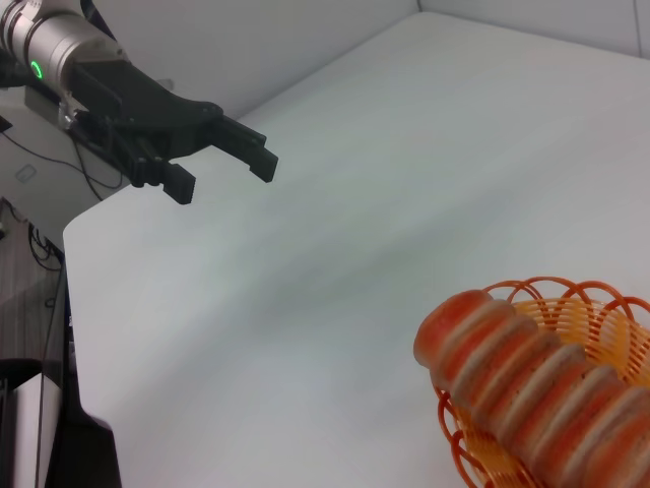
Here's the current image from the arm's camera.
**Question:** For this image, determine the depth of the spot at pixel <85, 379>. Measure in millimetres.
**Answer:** About 551 millimeters

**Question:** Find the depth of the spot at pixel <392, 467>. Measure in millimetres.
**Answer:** About 356 millimeters

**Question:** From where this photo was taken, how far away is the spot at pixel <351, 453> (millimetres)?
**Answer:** About 374 millimeters

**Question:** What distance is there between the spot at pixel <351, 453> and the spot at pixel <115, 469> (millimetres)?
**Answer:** About 216 millimeters

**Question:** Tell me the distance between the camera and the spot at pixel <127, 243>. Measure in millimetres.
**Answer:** About 727 millimeters

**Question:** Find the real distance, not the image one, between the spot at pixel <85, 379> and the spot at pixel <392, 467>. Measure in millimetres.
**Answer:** About 320 millimeters

